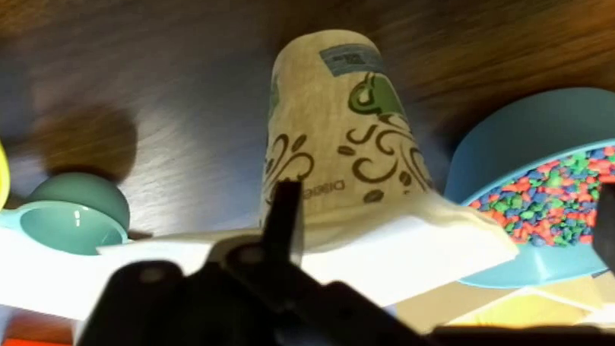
Question: Can you measure point (106, 23) to the patterned cup seen at (335, 115)? Reply in plain English.
Answer: Roughly 4.6 inches in a straight line.

Question: Can you measure point (371, 10) to point (362, 283)? Reply in plain English.
Answer: Roughly 5.1 inches in a straight line.

Question: Can you measure point (513, 33) to point (89, 118)? Reply in plain English.
Answer: Roughly 9.2 inches in a straight line.

Question: Can you measure point (236, 62) to point (35, 333)? Reply in plain English.
Answer: Roughly 16.2 inches in a straight line.

Question: Relative to the patterned cup seen at (335, 115), how far back does point (236, 62) sit? Reply in plain English.
Answer: It's 2.1 inches deeper.

Question: Please tell me whether point (106, 23) or point (35, 333) is farther from the camera. Reply in plain English.
Answer: The more distant is point (35, 333).

Question: Point (362, 283) or point (89, 118), which one's closer? Reply in plain English.
Answer: Point (362, 283) is the nearer one.

